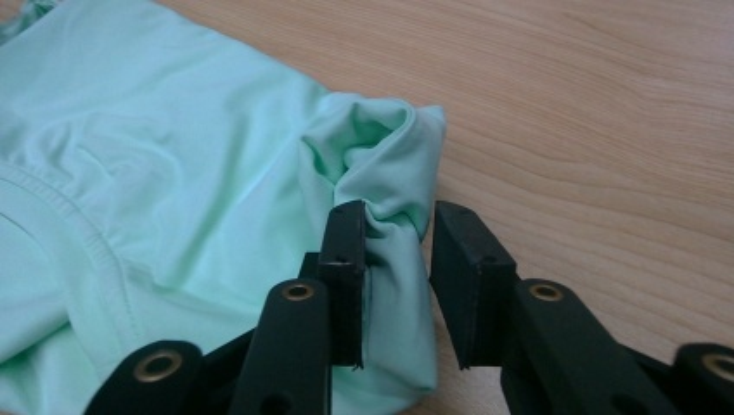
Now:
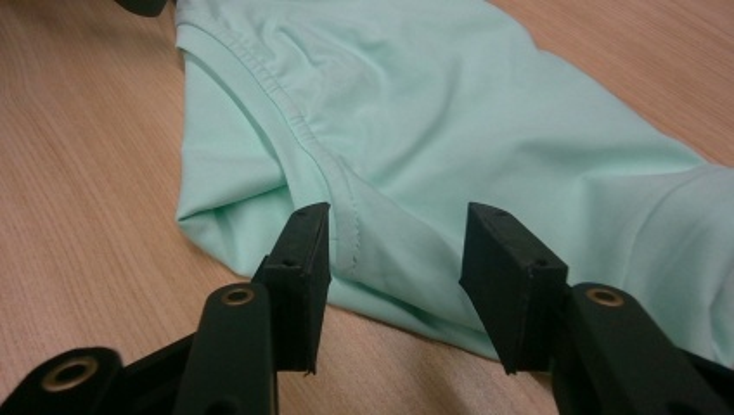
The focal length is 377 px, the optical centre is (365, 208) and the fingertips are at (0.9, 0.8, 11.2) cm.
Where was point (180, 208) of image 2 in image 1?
out of view
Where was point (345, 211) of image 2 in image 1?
[122, 329]
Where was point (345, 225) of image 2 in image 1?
[125, 343]
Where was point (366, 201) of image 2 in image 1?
[143, 310]
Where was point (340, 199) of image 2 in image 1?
[117, 318]
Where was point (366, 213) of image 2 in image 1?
[143, 323]
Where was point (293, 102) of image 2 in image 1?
[90, 221]
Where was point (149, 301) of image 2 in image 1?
out of view
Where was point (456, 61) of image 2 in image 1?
[240, 125]
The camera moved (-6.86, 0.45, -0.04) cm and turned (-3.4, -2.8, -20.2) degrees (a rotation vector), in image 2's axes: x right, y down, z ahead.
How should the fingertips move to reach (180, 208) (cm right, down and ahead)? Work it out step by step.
Match in image 1: out of view, so can't triangulate
Depth by eye ≈ 11.6 cm
Right of the camera = (x - centre x) * depth / focal length = (180 - 365) * 11.6 / 377 = -5.7 cm
Down from the camera = (y - centre y) * depth / focal length = (208 - 208) * 11.6 / 377 = 0.0 cm
Offset = (right, down, depth) - fingertips = (-5.7, 0.0, 11.6) - (0.9, 0.8, 11.2) = (-6.6, -0.8, 0.4) cm
If I closed now, would that point be between the fingertips? no
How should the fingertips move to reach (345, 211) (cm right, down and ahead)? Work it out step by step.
Match in image 1: (122, 329)
Lens distortion: small
With the camera's turn undone = (122, 329) rotated by (3.4, 2.8, 20.2) degrees = (128, 218)
Shift in x = 128 - 345 = -217 px
Pixels from centre = 128 - 365 = -237 px
Depth = (focal length * move right - pixels from centre * move ahead) / shift = (377 * (-6.86) - (-237) * (-0.04)) / (-217) = (-2586.22 - 9.48) / (-217) = -2595.7 / (-217) = 12.0 cm
Right of the camera = (x - centre x) * depth / focal length = (345 - 365) * 12.0 / 377 = -0.6 cm
Down from the camera = (y - centre y) * depth / focal length = (211 - 208) * 12.0 / 377 = 0.1 cm
Offset = (right, down, depth) - fingertips = (-0.6, 0.1, 12.0) - (0.9, 0.8, 11.2) = (-1.5, -0.7, 0.8) cm
If I closed now, would that point be between the fingertips? maybe
